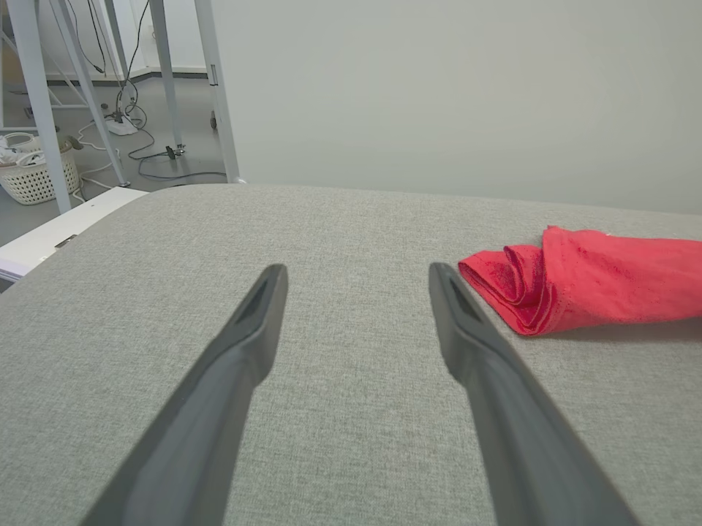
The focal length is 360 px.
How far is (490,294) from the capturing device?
0.26 metres

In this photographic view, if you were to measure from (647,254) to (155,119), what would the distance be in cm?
225.6

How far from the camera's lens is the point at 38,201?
44.37 inches

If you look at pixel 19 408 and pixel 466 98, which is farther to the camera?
pixel 466 98

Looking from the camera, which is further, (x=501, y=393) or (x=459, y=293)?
(x=459, y=293)

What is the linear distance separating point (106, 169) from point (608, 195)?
1578 millimetres

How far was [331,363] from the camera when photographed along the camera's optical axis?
0.721 feet

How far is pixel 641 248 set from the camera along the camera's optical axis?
9.61 inches

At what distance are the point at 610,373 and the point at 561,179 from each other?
0.49 meters

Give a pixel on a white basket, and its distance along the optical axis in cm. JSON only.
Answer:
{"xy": [33, 172], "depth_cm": 106.8}

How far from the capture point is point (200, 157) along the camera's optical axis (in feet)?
4.87

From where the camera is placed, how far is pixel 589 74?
0.51 metres

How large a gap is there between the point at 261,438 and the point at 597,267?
23.1cm

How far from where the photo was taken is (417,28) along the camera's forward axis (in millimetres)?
512

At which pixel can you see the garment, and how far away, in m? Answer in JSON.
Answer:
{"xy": [608, 280], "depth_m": 0.228}

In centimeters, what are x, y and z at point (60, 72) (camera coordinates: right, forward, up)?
(-196.8, 224.9, 129.1)

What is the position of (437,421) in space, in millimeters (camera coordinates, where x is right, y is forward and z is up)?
(46, 193, -85)

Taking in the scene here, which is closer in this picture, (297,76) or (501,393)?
(501,393)

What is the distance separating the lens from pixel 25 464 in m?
0.17
